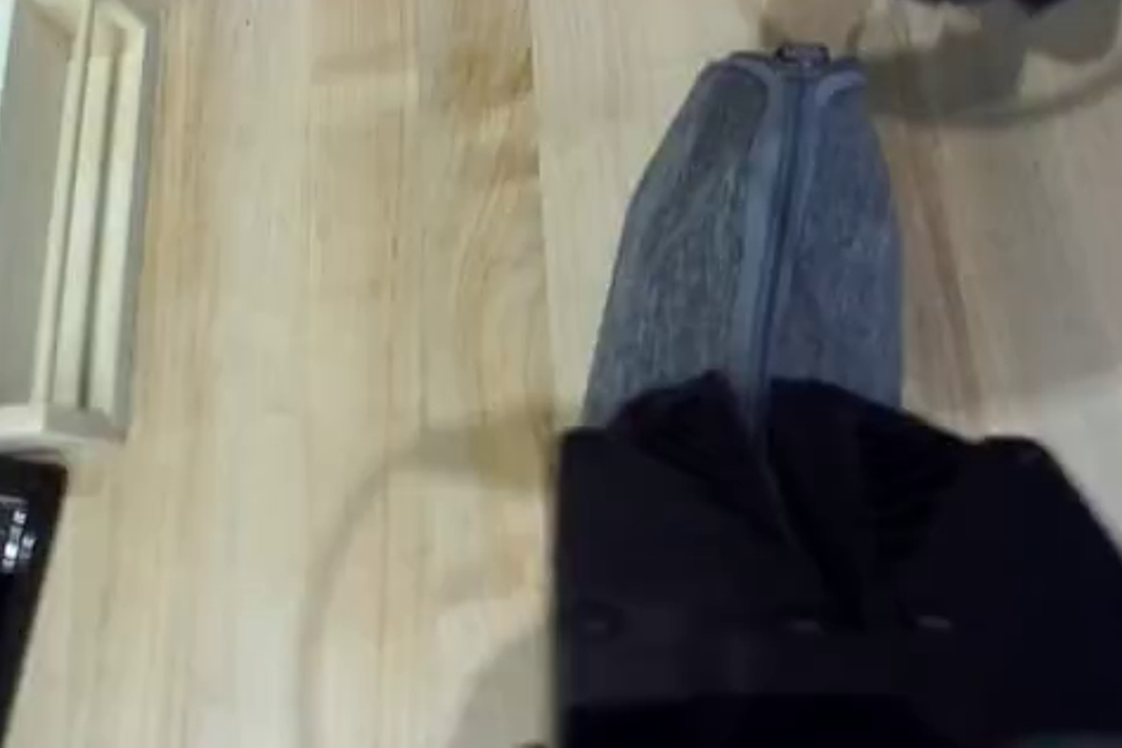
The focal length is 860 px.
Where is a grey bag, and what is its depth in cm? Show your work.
Location: (756, 275)
Edge pixels: (623, 236), (898, 236)
Span in the image = 898 - 623 = 275 px
Actual span ≈ 6.8 cm
Distance from the camera = focal length * actual span / span in the image = 860 * 6.8 / 275 = 21.3 cm
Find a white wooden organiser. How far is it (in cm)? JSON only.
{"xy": [31, 382], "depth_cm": 31.8}
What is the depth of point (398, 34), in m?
0.34
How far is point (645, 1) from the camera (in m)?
0.33
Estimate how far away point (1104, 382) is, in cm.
26.7
